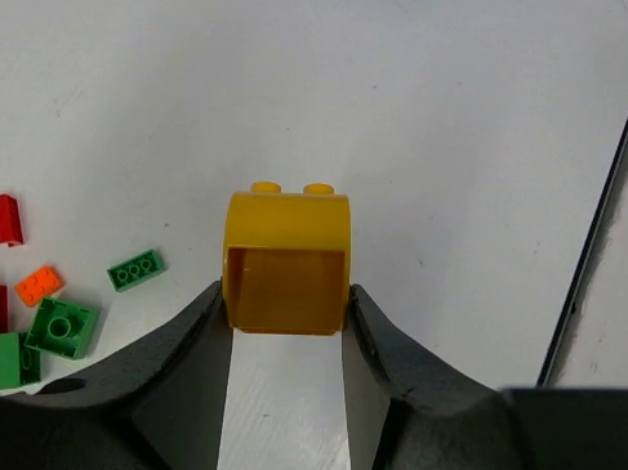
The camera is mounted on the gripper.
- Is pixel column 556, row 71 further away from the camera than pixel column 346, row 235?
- yes
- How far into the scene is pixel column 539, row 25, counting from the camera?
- approx. 41.3 centimeters
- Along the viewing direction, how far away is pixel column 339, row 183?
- approx. 36.4 centimeters
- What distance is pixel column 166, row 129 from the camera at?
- approx. 35.4 centimeters
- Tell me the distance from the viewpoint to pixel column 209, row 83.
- approx. 36.5 centimeters
